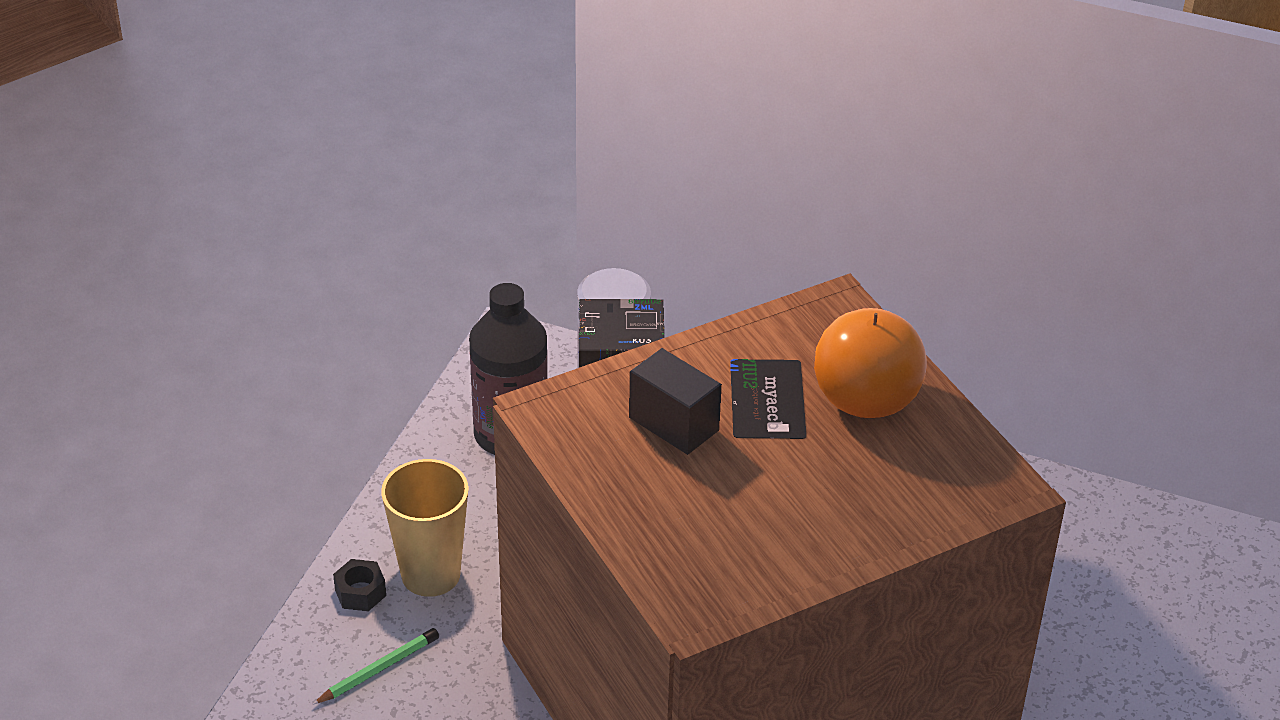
Query: How far back from the lens is the nut at (358, 575), in m?
Result: roughly 1.87 m
Query: How far back from the lens is the pencil at (379, 665), in m?
Result: roughly 1.79 m
Query: How far back from the lens is the block at (674, 400), in m?
Result: roughly 1.59 m
Query: How far back from the lens is the cup at (427, 523), in m?
Result: roughly 1.79 m
Query: How far back from the lens is the spot at pixel (682, 411), in m?
Result: roughly 1.59 m
Query: How far back from the lens is the spot at pixel (502, 596), in m?
Result: roughly 1.79 m
